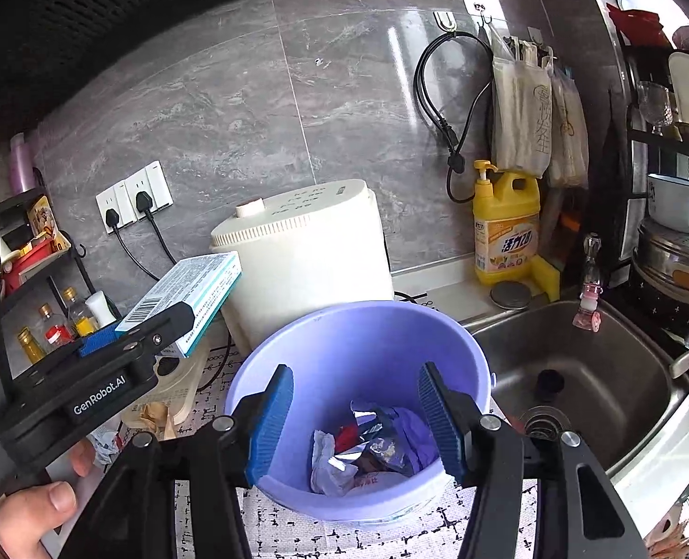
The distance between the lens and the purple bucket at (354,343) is 285 millimetres.
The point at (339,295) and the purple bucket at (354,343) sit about 51 millimetres from each other.
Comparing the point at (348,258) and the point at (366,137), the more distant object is the point at (366,137).
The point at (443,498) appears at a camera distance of 221 millimetres.
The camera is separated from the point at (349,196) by 295 millimetres.
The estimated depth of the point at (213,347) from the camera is 555 millimetres.
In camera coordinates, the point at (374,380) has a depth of 298 millimetres.
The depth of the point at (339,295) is 297 millimetres.
